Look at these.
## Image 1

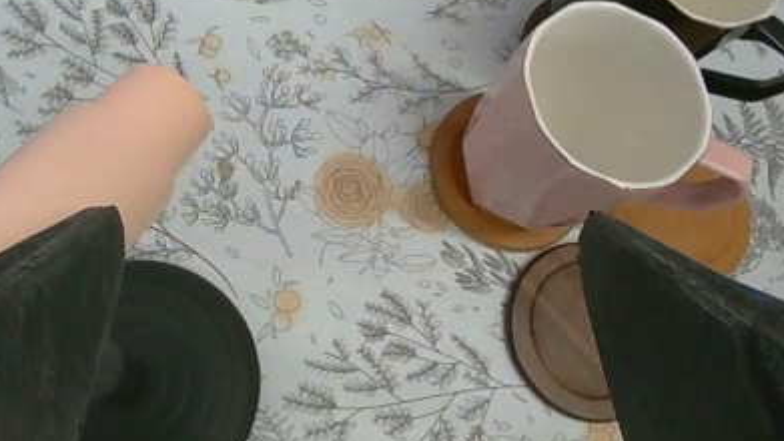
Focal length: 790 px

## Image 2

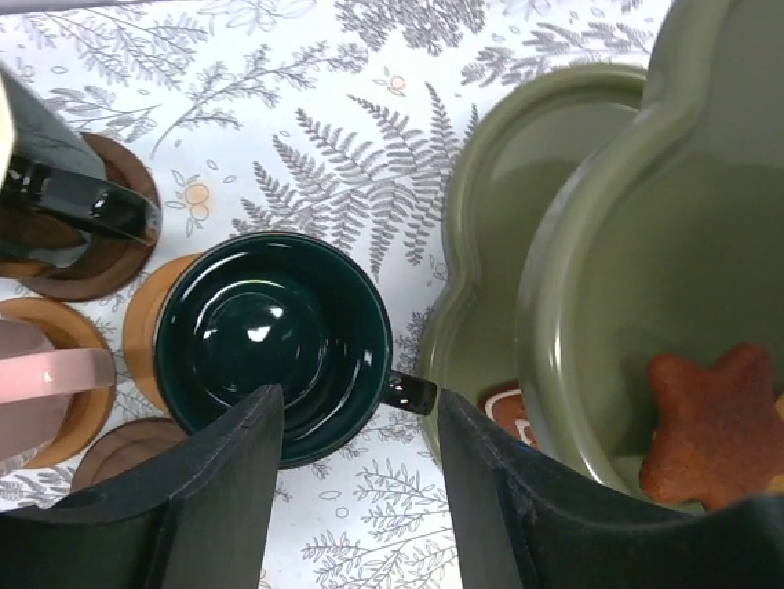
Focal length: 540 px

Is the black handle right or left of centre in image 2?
left
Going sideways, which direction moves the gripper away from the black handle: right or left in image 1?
left
